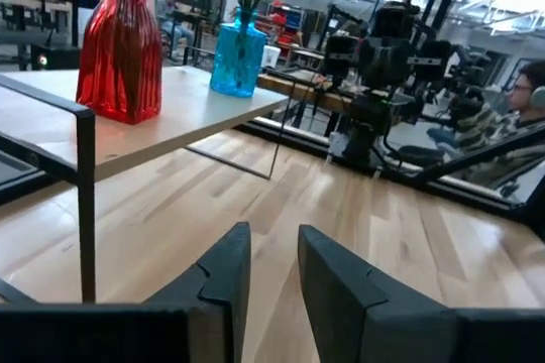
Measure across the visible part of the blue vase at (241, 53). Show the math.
True size ≈ 6.2 cm
Edge pixels: (216, 48), (261, 58)
Size in the image = √((261 − 216)² + (58 − 48)²) = 46 px
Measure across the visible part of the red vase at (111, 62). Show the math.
True size ≈ 6.2 cm
Edge pixels: (80, 62), (160, 62)
Size in the image = 160 − 80 = 80 px
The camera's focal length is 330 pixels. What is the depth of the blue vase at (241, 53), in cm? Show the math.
Depth = focal length × true size / size in the image = 330 × 6.2 / 46 = 44.5 cm
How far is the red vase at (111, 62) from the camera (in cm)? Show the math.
Depth = focal length × true size / size in the image = 330 × 6.2 / 80 = 25.6 cm
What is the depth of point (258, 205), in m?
0.493
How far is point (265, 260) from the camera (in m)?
0.379
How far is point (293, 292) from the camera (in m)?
0.343
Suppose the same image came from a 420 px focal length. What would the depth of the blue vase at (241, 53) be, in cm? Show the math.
Depth = focal length × true size / size in the image = 420 × 6.2 / 46 = 56.6 cm
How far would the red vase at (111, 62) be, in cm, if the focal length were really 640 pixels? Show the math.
Depth = focal length × true size / size in the image = 640 × 6.2 / 80 = 49.6 cm
